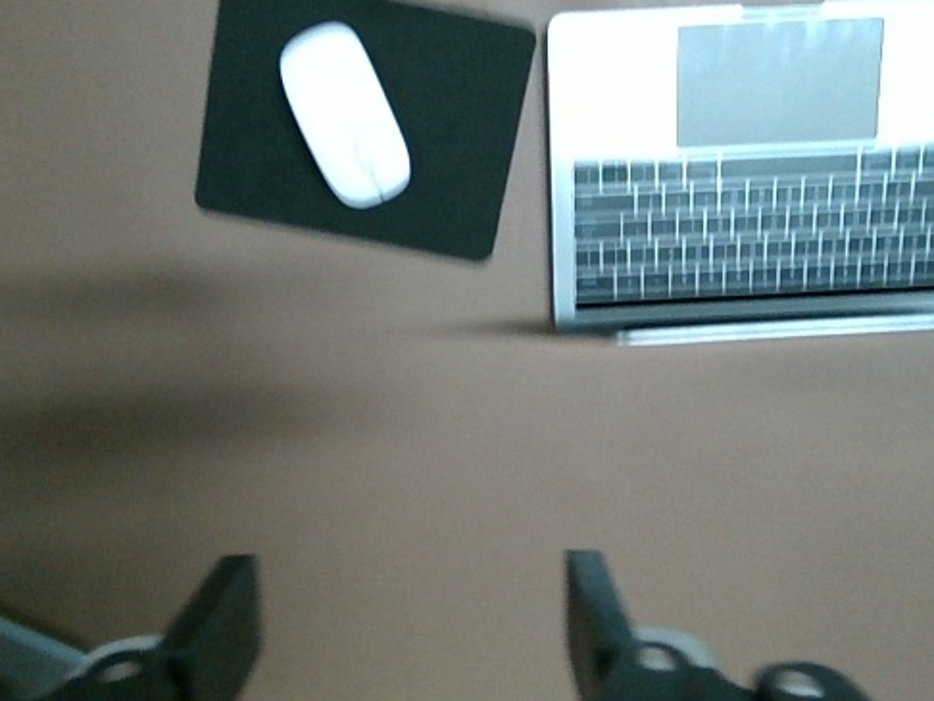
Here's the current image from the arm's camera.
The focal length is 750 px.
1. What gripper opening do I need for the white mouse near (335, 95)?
5.7 cm.
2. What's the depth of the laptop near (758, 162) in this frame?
49.3 cm.
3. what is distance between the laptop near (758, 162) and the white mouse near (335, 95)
28.0 cm.
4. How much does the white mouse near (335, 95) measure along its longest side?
12.1 cm.
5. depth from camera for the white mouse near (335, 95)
46.7 cm.
